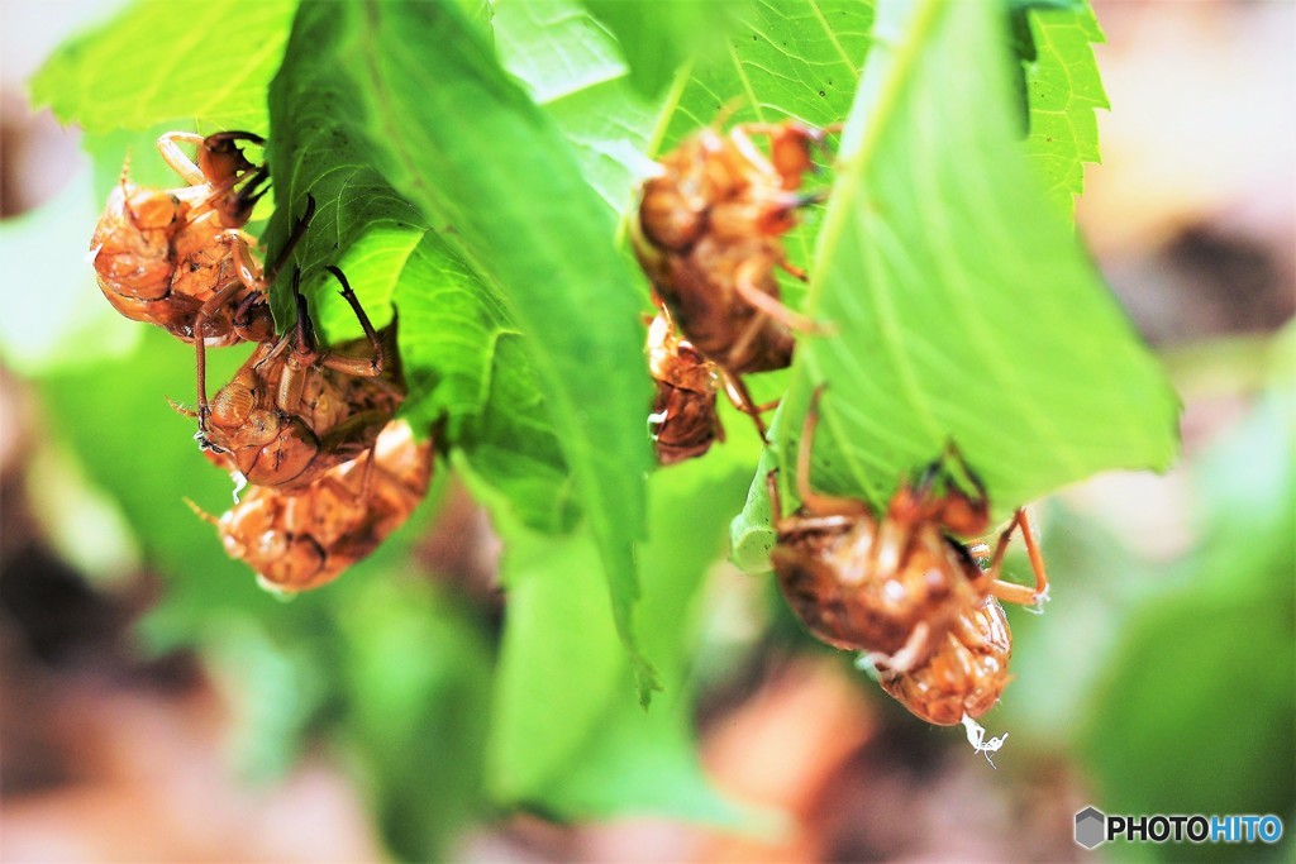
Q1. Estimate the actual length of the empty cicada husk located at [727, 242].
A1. 26 millimeters.

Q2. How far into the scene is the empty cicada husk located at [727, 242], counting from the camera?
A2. 160 millimeters.

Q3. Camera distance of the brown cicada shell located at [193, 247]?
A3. 184 millimeters.

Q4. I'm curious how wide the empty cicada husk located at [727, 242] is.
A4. 13 millimeters.

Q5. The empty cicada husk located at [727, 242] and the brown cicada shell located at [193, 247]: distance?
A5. 57 millimeters.

